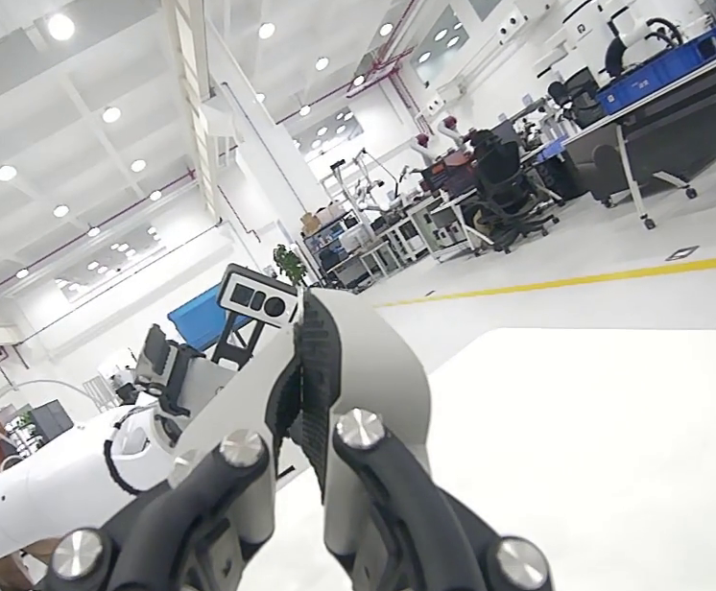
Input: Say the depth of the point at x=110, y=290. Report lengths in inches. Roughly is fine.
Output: 224 inches
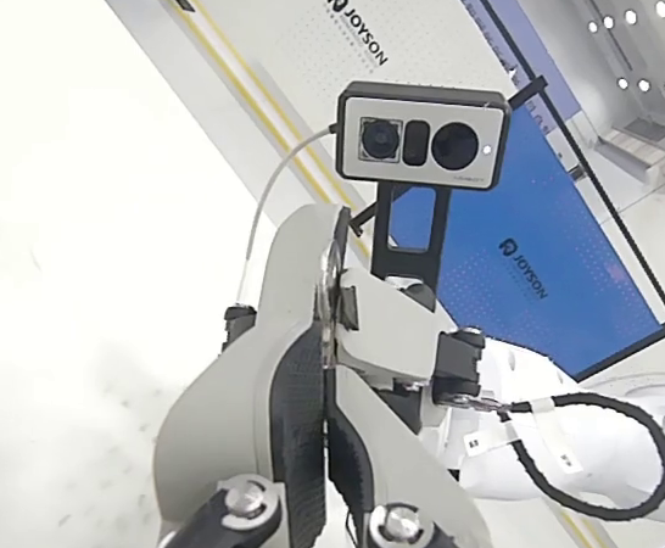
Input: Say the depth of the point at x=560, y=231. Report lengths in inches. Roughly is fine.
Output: 116 inches
